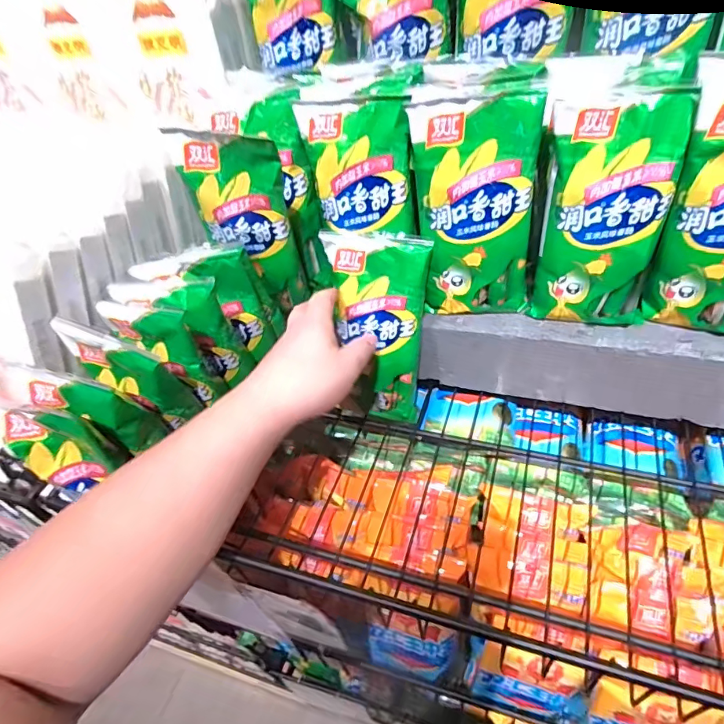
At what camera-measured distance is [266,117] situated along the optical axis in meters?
0.42

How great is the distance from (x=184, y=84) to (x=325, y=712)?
1309 millimetres

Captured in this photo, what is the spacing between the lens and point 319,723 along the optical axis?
1.14m

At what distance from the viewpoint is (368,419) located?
0.52m

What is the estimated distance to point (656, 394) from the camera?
432 mm

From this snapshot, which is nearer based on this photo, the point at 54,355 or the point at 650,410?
the point at 54,355

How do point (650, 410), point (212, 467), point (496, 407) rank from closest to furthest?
point (212, 467)
point (650, 410)
point (496, 407)

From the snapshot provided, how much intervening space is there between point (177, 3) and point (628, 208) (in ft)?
1.48

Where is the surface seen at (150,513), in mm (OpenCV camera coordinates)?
(-125, 90, 294)

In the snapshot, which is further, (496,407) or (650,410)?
(496,407)

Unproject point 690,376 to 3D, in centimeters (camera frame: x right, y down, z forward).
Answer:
(30.4, 1.3, 39.4)

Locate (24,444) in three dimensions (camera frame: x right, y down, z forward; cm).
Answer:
(-23.5, 5.7, 35.4)

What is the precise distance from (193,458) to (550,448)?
382 mm

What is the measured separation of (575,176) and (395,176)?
0.15 metres

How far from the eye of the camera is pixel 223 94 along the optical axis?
1.573ft

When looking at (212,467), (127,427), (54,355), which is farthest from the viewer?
(54,355)

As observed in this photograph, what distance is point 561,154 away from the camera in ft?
1.11

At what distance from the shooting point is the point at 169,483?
30.0 centimetres

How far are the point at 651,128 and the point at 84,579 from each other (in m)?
0.47

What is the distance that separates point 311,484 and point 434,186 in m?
0.40

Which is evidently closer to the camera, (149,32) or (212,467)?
(212,467)

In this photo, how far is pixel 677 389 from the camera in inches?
16.30

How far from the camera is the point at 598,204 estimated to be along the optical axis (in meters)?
0.34
